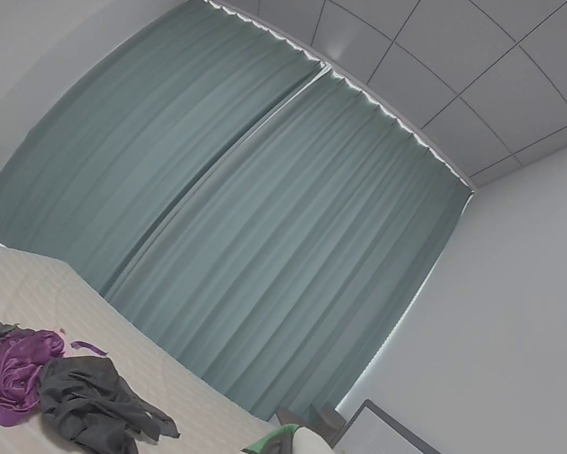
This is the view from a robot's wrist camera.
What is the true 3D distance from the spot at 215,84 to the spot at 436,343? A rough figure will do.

2.4m

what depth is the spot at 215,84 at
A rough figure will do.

2.2m

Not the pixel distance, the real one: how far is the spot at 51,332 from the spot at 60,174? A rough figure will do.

1.7m

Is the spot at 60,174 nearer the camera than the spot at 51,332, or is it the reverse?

the spot at 51,332

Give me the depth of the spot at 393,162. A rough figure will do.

2.2m

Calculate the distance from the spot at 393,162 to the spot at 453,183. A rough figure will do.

0.6m

